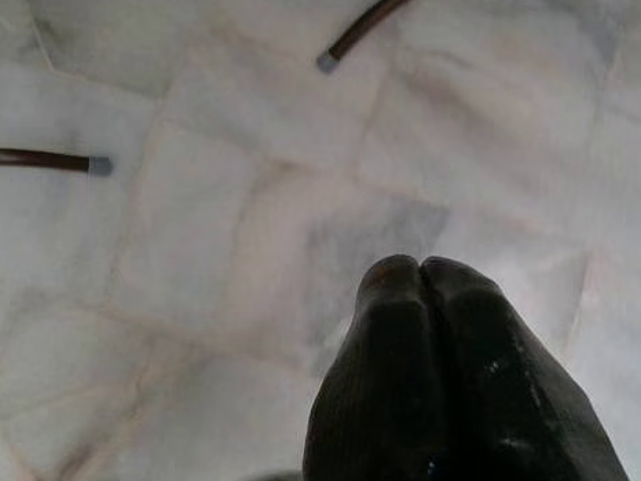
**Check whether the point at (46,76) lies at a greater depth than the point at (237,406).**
Yes

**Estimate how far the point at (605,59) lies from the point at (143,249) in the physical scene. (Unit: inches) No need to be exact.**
27 inches

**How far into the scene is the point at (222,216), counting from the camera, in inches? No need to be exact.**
29 inches

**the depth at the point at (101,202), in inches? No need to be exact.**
30 inches

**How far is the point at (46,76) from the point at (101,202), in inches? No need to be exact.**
9 inches

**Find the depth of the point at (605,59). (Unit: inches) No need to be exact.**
29 inches

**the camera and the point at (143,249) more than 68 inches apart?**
No

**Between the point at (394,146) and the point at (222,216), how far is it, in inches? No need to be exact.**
10 inches

